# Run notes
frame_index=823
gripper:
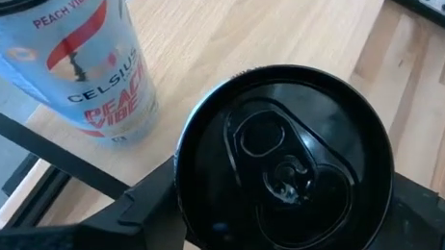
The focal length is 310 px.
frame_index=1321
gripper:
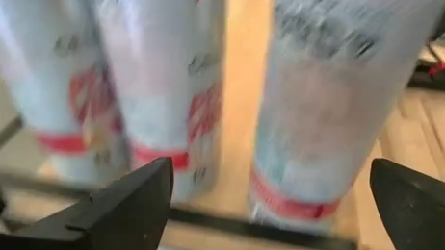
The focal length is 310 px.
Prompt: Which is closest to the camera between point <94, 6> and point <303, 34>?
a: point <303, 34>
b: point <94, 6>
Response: a: point <303, 34>

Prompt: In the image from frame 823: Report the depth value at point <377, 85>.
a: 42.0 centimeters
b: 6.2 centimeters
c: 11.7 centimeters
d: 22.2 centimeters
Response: a: 42.0 centimeters

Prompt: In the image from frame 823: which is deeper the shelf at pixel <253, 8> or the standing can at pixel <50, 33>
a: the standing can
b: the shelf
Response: b: the shelf

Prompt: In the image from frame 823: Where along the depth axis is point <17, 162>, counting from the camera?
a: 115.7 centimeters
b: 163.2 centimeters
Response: a: 115.7 centimeters

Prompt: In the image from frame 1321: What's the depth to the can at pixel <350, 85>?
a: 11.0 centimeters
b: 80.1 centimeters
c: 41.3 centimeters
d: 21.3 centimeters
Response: a: 11.0 centimeters

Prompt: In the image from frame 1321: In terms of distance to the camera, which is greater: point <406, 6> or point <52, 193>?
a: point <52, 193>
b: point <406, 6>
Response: a: point <52, 193>

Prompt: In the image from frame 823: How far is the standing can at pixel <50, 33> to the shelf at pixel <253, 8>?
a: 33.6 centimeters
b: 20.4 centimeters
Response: b: 20.4 centimeters

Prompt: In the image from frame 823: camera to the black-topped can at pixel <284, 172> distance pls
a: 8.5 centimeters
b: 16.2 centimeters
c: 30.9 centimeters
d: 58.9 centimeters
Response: a: 8.5 centimeters

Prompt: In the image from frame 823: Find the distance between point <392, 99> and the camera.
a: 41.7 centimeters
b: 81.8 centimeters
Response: a: 41.7 centimeters

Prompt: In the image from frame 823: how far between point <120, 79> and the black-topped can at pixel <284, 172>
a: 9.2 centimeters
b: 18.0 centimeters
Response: a: 9.2 centimeters

